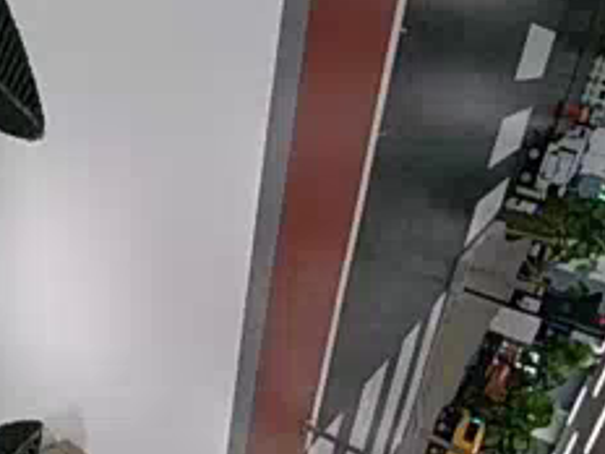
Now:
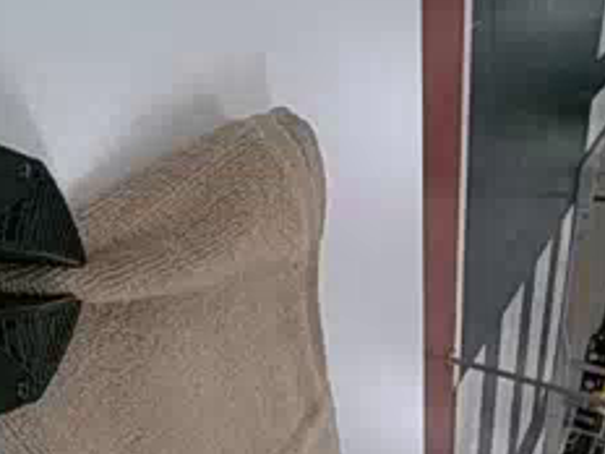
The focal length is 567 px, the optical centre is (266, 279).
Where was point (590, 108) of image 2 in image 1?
[475, 208]
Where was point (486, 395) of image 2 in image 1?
out of view
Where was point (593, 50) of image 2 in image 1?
[485, 161]
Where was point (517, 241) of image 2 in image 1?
[388, 321]
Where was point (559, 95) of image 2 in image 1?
[451, 191]
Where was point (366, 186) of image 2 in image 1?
[173, 452]
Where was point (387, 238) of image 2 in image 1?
out of view
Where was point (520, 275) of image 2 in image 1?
[386, 350]
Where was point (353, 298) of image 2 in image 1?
out of view
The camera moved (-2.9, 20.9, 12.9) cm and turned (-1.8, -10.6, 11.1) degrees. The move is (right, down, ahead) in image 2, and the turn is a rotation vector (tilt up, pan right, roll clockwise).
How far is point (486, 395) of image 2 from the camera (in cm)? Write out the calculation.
In image 1: out of view, so can't triangulate
Depth by eye: about 436.1 cm
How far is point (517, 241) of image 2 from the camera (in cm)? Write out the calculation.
In image 1: (388, 321)
Lens distortion: small
Without the rotation = (388, 321) rotated by (1.8, 10.6, -11.1) degrees = (507, 269)
Parallax in y = 269 - 241 = 28 px
Pixels from centre = 269 - 279 = -10 px
Depth = (focal length * move down - pixels from centre * move ahead) / parallax = (567 * 20.9 - (-10) * 12.9) / 28 = (11850.3 - (-129)) / 28 = 11979.3 / 28 = 427.8 cm
